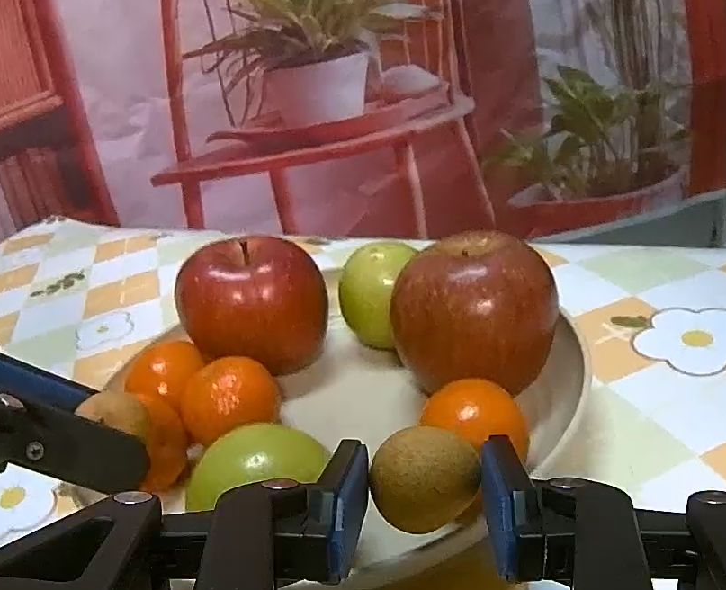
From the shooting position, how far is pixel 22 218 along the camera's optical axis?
83.9 cm

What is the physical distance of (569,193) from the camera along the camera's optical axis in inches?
40.61

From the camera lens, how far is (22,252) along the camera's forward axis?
1.900 ft

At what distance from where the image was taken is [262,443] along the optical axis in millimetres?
180

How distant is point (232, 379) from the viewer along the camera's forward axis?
0.786 ft

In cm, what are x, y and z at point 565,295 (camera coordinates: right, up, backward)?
(9.9, 0.0, -31.9)

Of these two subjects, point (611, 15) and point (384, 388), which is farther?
point (611, 15)

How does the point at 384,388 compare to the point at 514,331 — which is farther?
the point at 384,388

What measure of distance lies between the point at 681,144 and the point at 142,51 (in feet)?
2.831

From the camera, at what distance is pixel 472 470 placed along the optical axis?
0.139 metres

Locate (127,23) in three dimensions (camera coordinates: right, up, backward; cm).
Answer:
(-31.0, 34.7, -78.1)

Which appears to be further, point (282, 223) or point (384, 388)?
point (282, 223)

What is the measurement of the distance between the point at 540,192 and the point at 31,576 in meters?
1.016

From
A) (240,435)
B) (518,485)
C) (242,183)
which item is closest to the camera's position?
(518,485)

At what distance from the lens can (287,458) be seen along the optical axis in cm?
17.6

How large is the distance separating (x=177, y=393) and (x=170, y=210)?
27.19 inches

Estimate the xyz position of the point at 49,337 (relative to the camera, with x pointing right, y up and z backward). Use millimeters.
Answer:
(-199, -27, -392)

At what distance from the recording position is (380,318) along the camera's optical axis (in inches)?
10.92

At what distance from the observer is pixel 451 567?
0.604 ft

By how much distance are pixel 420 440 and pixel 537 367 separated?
9.8cm

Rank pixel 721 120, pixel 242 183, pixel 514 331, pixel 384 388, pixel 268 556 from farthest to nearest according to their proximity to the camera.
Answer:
pixel 721 120 → pixel 242 183 → pixel 384 388 → pixel 514 331 → pixel 268 556

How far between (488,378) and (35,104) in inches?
31.21
